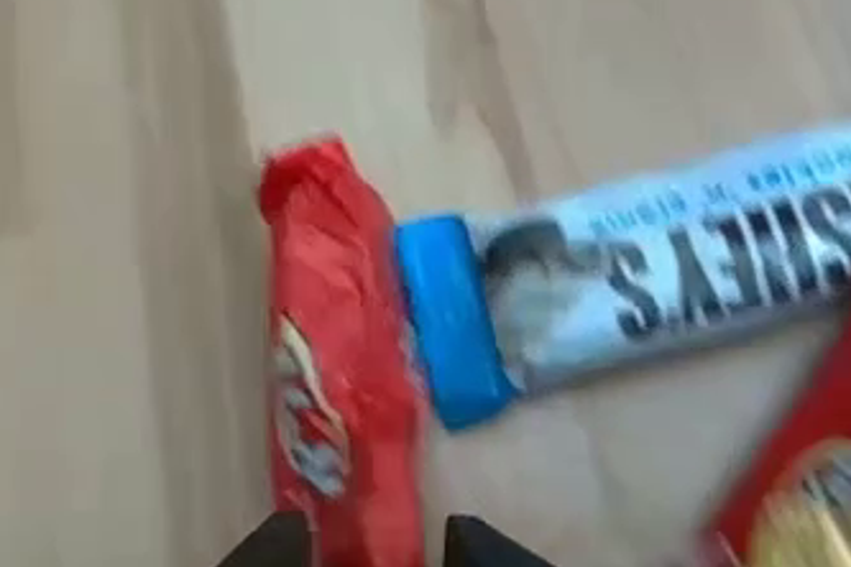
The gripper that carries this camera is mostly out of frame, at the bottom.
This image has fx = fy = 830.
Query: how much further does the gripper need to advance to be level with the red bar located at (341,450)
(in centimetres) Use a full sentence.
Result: To be level with the red bar located at (341,450), the gripper must still advance 0.9 centimetres.
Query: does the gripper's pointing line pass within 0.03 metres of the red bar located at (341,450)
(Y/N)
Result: Y
